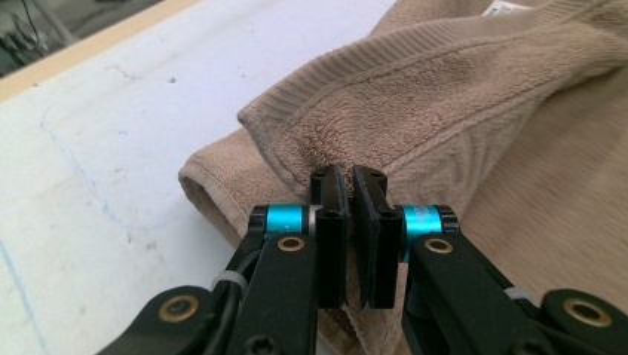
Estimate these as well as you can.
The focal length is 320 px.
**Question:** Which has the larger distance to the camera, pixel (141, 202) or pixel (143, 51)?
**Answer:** pixel (143, 51)

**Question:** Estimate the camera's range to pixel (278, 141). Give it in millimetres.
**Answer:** 132

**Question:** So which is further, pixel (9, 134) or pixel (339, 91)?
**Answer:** pixel (9, 134)

